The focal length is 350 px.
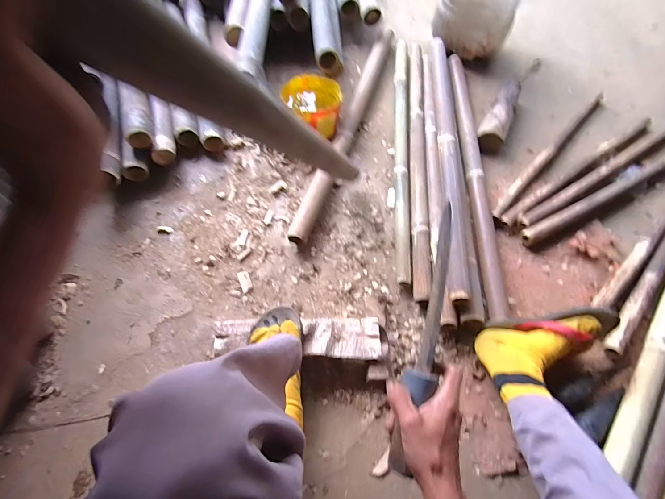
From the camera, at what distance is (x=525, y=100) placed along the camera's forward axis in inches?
40.74

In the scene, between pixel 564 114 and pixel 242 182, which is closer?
pixel 242 182

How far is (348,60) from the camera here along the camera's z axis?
41.68 inches

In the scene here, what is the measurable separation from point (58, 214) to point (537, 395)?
629 millimetres

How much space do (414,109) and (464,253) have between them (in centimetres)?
45.2

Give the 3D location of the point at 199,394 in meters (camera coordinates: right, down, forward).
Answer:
(-0.074, 0.081, 0.196)

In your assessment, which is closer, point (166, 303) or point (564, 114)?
point (166, 303)

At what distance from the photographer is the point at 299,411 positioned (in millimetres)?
548

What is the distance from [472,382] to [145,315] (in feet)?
2.089

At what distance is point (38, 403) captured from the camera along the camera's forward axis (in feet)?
1.998

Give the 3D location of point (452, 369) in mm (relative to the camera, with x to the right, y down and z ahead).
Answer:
(135, 136, 398)

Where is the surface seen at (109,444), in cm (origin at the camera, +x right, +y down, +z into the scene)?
(-11.4, 10.0, 18.1)

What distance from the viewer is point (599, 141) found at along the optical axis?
946 mm

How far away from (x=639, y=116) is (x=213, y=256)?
124.3cm

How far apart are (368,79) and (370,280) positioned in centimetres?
57.8

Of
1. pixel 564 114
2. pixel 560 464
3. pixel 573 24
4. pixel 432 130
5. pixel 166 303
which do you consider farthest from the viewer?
pixel 573 24

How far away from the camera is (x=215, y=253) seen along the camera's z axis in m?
0.760

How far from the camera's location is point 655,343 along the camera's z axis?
0.661m

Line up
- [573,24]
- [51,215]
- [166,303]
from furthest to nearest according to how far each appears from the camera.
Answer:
[573,24], [166,303], [51,215]

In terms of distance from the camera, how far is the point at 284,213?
2.662ft

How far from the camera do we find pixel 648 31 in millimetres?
1224

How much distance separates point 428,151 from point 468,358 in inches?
19.14

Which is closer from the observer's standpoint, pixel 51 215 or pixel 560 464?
pixel 51 215
